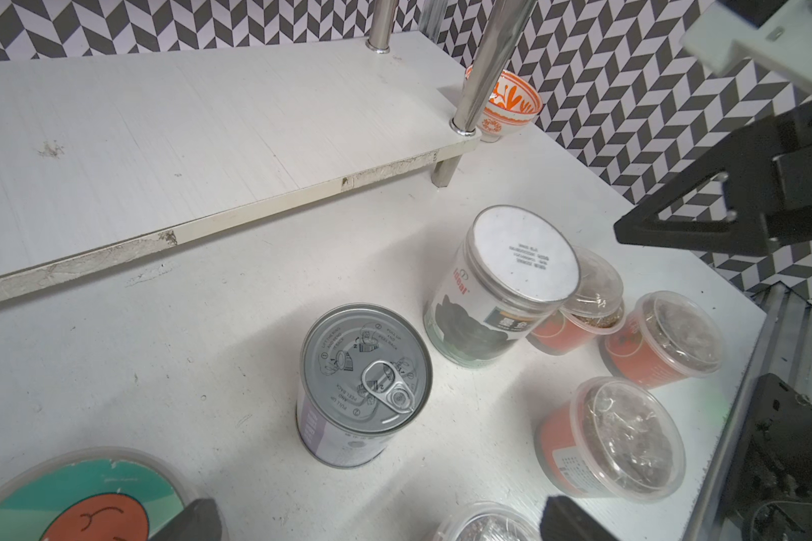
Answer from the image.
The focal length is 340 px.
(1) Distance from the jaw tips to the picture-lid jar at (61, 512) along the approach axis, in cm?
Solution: Approximately 1.7 cm
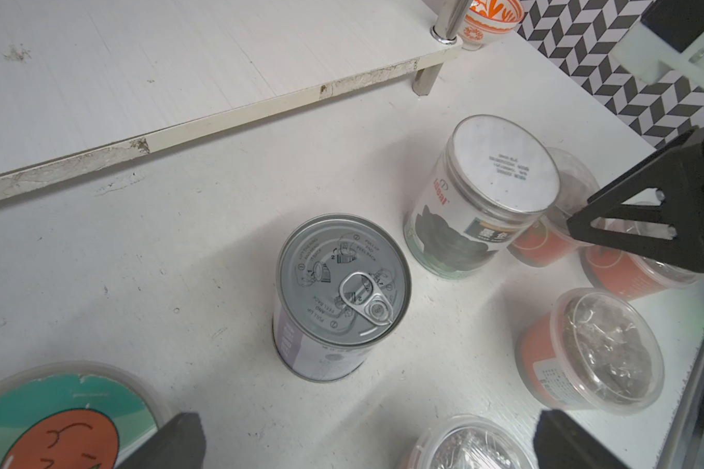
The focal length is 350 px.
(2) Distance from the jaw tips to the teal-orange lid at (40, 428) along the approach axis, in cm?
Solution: Approximately 1.7 cm
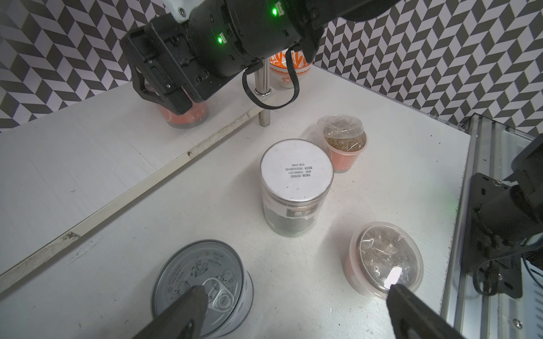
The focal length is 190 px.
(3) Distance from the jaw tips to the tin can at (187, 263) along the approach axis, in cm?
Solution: Approximately 5.7 cm
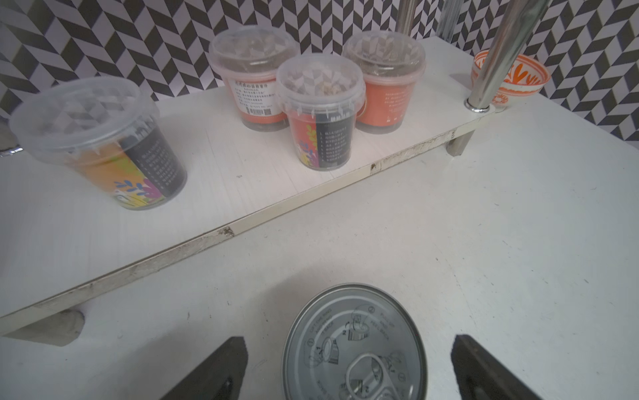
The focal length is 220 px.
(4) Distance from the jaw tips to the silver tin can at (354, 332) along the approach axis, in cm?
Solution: Approximately 1.9 cm
